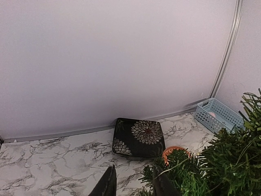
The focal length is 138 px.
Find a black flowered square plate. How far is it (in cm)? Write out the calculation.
Position in the image: (139, 137)
Endpoints: (113, 136), (164, 140)
Apparent size = √((164 - 113)² + (140 - 136)²) = 51 px
True size ≈ 19.8 cm
Depth = focal length × true size / apparent size = 138 × 19.8 / 51 = 53.6 cm
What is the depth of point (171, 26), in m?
0.46
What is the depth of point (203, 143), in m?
0.54
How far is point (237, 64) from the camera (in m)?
0.62
